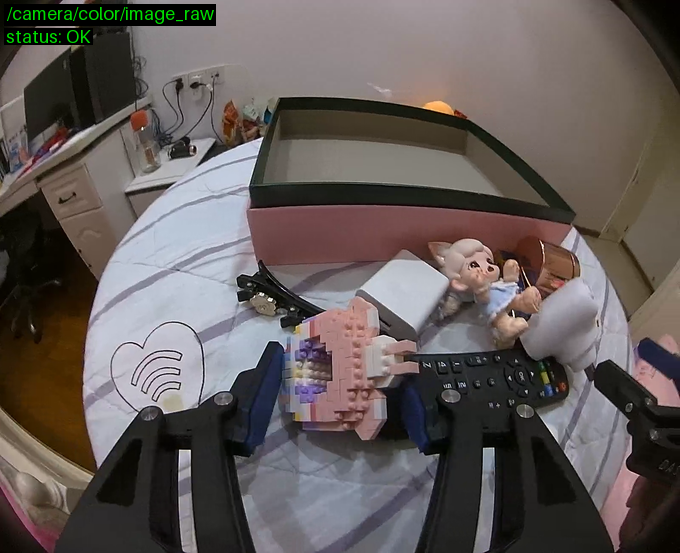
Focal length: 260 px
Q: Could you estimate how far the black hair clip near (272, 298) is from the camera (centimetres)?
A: 14.2 cm
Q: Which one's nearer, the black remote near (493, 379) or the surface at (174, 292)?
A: the black remote near (493, 379)
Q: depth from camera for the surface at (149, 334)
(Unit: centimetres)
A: 12.5 cm
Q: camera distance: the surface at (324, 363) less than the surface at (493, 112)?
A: yes
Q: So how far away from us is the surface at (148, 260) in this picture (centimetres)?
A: 16.0 cm
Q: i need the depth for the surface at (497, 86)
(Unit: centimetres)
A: 83.0 cm
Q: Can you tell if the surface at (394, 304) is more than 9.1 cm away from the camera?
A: yes
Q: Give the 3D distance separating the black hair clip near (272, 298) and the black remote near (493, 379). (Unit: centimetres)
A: 13.0 cm
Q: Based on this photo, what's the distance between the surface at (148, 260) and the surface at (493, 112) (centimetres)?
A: 149.4 cm
